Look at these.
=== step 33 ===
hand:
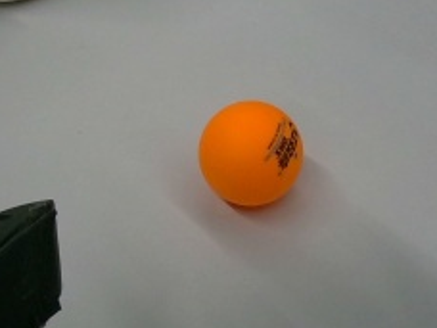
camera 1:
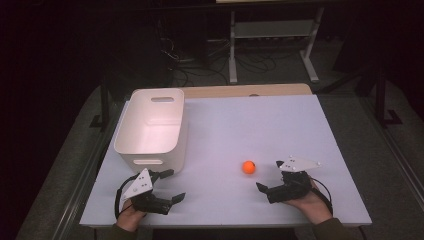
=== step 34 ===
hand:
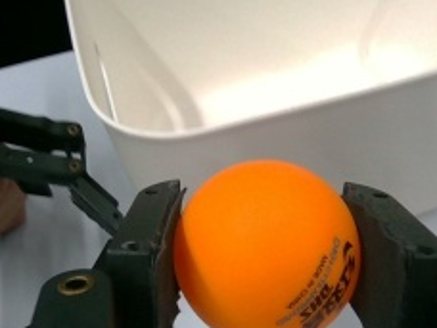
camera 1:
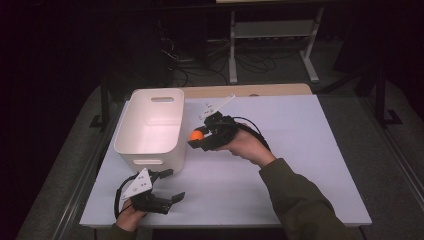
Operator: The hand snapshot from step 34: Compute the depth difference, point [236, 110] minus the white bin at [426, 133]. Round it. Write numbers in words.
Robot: sixteen centimetres
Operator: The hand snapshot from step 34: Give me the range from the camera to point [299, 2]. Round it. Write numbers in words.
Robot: thirty-three centimetres
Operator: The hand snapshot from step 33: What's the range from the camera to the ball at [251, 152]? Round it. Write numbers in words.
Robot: fourteen centimetres
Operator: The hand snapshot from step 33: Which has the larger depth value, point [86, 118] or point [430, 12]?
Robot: point [430, 12]
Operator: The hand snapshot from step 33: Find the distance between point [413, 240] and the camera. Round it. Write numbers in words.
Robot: fifteen centimetres
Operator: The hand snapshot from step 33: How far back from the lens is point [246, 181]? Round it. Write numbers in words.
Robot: fourteen centimetres
